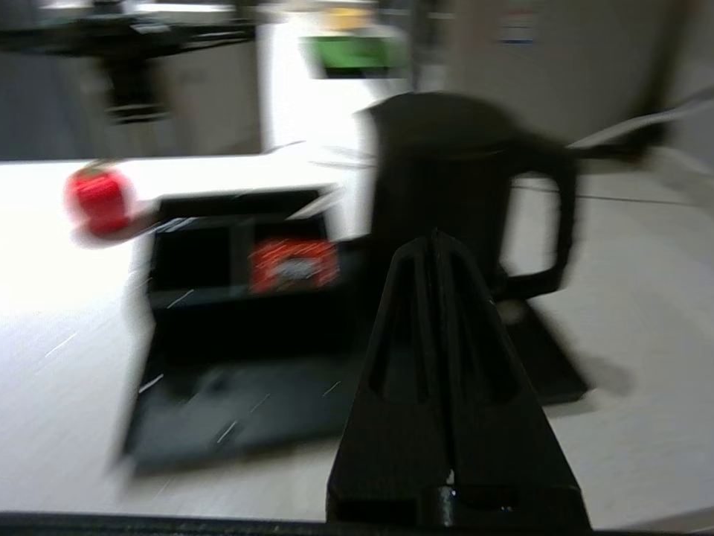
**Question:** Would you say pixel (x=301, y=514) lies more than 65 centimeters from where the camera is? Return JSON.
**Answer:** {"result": false}

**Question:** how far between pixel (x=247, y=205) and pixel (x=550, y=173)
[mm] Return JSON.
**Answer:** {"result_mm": 267}

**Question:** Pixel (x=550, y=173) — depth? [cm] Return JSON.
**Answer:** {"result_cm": 32.7}

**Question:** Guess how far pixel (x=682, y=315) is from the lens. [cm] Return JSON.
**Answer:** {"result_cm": 45.1}

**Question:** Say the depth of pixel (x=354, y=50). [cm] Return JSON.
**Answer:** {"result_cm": 111.6}

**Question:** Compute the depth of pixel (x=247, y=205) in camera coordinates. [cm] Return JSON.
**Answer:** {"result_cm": 45.1}

